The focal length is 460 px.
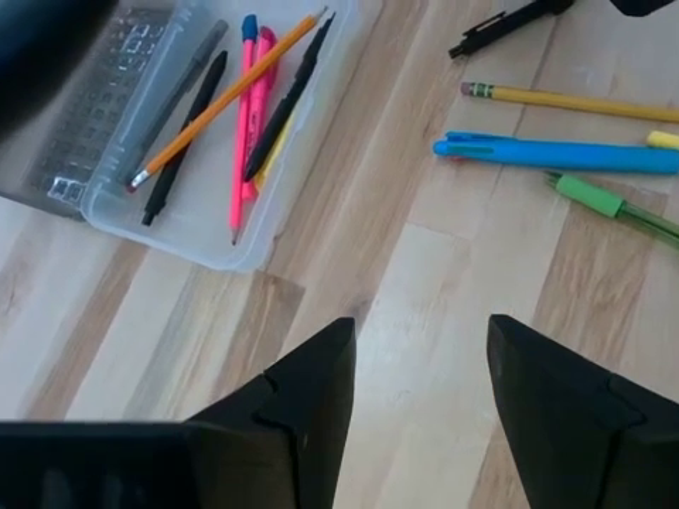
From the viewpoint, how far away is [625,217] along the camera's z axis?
22.9 cm

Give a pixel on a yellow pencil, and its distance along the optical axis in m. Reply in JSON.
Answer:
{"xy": [634, 108], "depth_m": 0.243}

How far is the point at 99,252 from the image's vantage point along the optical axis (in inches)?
14.24

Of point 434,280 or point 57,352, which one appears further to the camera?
point 57,352

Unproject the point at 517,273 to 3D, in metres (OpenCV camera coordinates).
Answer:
(0.099, 0.011, 0.246)

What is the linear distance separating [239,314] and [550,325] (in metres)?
0.189

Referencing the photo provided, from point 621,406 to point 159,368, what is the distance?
0.994 feet

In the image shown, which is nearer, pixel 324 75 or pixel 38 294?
pixel 324 75

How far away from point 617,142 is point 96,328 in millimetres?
362

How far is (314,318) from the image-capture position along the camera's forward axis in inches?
11.12

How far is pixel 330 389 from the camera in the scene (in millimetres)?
78

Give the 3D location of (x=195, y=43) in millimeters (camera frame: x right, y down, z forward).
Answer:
(-109, -162, 363)

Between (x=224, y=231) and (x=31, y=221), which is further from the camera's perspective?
(x=31, y=221)

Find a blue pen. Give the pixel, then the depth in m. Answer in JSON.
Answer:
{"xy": [563, 153], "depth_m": 0.245}

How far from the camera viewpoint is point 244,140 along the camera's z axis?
1.077 ft

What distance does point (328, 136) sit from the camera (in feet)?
1.042

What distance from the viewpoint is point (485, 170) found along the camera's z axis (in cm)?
26.9

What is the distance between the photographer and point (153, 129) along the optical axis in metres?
0.351

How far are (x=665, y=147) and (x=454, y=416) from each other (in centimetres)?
18.4
